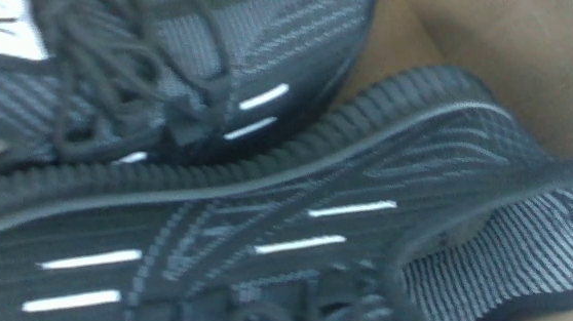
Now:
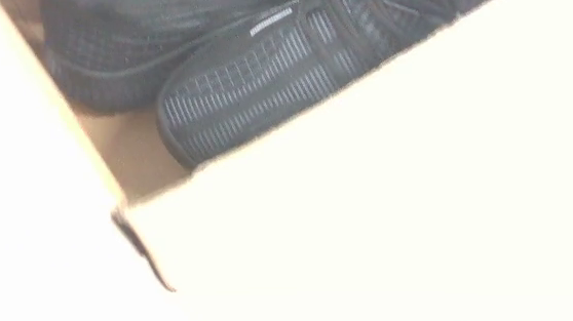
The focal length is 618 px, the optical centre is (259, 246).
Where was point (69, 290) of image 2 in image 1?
out of view
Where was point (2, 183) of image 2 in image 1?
out of view
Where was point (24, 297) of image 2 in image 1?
out of view
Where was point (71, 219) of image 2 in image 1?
out of view
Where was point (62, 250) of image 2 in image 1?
out of view
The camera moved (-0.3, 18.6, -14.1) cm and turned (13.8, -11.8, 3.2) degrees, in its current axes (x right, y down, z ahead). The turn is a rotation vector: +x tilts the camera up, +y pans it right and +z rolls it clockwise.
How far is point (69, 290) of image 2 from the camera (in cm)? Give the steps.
Match in image 1: out of view, so can't triangulate
Depth ≈ 37.8 cm
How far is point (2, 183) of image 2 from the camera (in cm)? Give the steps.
Match in image 1: out of view, so can't triangulate
Depth ≈ 41.0 cm
